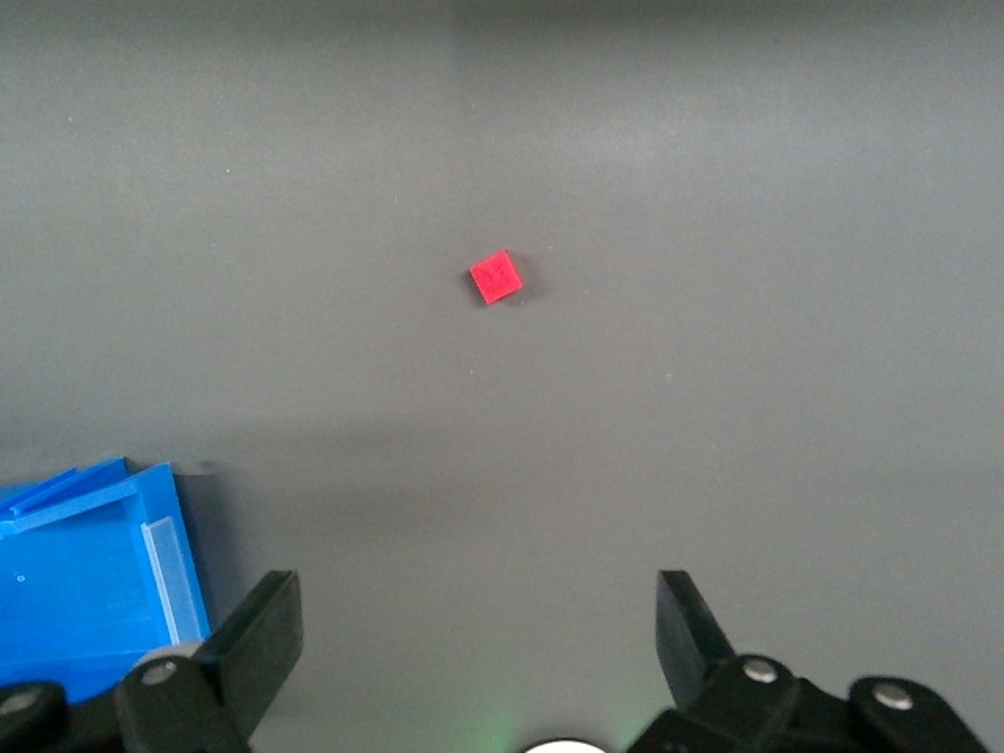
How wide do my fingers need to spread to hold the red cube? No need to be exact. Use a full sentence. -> The red cube is roughly 4 cm across.
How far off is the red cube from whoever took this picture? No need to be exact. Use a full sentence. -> Measured from the camera, the red cube is 55 cm away.
